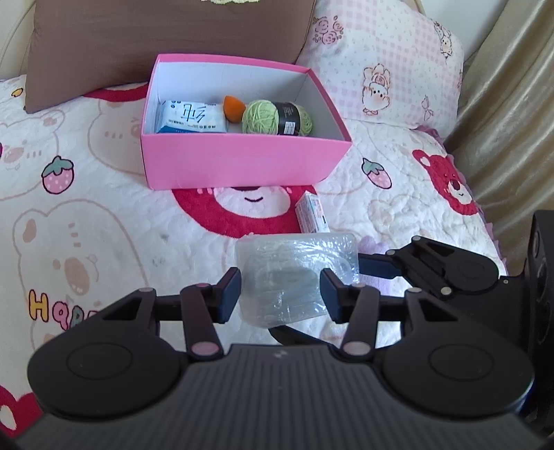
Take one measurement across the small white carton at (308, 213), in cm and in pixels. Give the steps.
True size ≈ 4.1 cm
Edge pixels: (297, 218), (323, 209)
Size in the image = √((323 - 297)² + (218 - 209)²) = 28 px
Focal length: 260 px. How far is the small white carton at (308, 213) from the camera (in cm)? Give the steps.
Depth = focal length × true size / size in the image = 260 × 4.1 / 28 = 38.1 cm
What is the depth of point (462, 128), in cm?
83.9
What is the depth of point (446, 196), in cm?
54.8
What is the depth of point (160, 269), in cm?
28.1
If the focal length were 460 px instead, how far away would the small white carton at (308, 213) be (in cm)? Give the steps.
Depth = focal length × true size / size in the image = 460 × 4.1 / 28 = 67.4 cm
